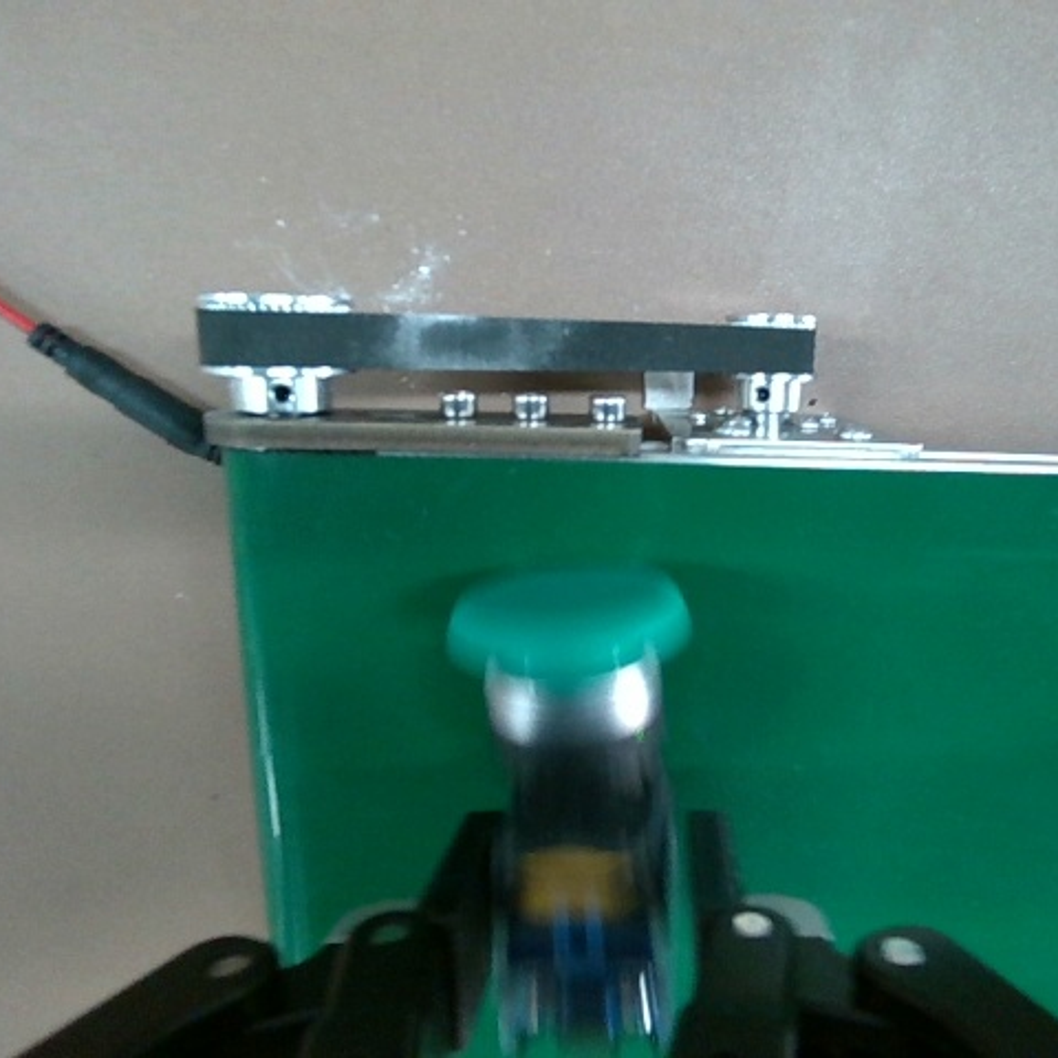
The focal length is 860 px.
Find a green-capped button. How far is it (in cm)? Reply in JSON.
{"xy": [587, 622], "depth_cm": 14.5}
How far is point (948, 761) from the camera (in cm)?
18.0
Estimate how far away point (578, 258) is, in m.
0.22
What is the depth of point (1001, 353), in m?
0.23
